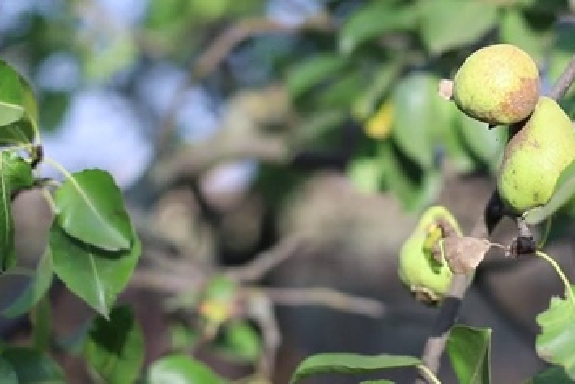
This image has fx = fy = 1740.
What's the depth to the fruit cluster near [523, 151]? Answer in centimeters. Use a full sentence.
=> In camera coordinates, the fruit cluster near [523, 151] has a depth of 78cm.
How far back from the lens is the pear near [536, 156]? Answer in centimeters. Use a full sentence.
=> The pear near [536, 156] lies at roughly 78cm from the camera.
